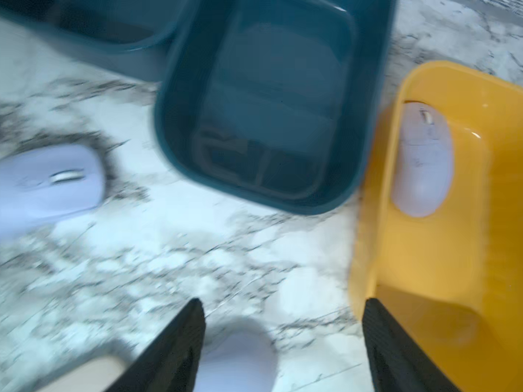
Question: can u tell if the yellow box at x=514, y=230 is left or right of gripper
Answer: Right.

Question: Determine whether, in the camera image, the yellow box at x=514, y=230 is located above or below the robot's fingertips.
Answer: Above.

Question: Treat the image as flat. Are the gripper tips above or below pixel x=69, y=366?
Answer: Above.

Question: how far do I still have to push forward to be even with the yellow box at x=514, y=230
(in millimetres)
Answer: About 130 mm.

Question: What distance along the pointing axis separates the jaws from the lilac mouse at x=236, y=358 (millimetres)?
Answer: About 63 mm.

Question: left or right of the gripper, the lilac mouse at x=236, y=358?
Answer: Left.

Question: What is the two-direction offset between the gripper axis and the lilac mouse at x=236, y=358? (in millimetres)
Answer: Left by 44 mm / down by 139 mm.

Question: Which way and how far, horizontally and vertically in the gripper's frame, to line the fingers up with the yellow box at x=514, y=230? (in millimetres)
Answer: Right by 217 mm / down by 60 mm.

